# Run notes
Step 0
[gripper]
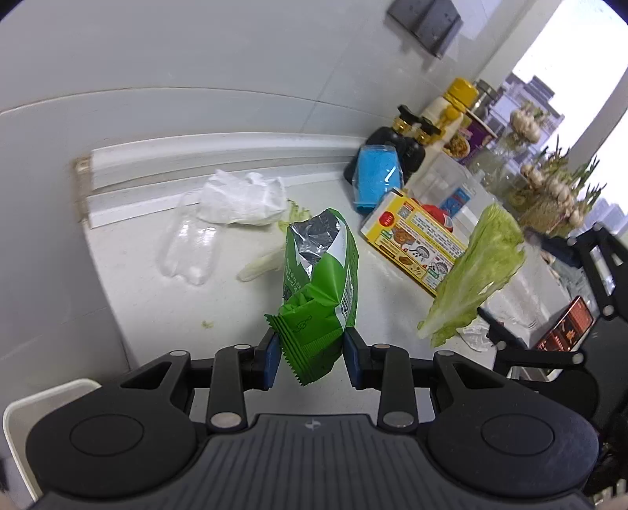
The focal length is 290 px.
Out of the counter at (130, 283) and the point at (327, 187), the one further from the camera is the point at (327, 187).
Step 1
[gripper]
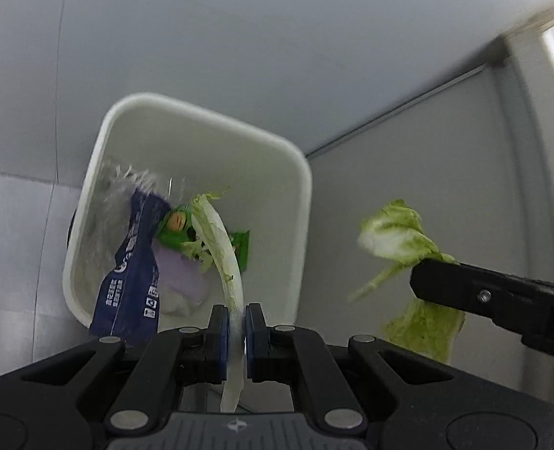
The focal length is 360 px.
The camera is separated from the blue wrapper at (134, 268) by 25.3 cm.
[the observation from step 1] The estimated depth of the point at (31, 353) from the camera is 52.3 cm.
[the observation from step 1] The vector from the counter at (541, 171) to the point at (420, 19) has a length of 14.1 cm.
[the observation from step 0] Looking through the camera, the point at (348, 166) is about 44.7 cm away.
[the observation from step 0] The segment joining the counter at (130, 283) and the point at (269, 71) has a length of 22.3 cm.
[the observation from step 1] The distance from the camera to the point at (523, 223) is 22.1 cm.
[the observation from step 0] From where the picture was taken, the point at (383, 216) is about 35.1 cm away.
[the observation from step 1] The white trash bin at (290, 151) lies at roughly 31.3 cm from the camera.
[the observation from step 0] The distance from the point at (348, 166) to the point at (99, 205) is 36.4 cm.
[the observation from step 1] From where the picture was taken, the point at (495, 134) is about 24.7 cm away.
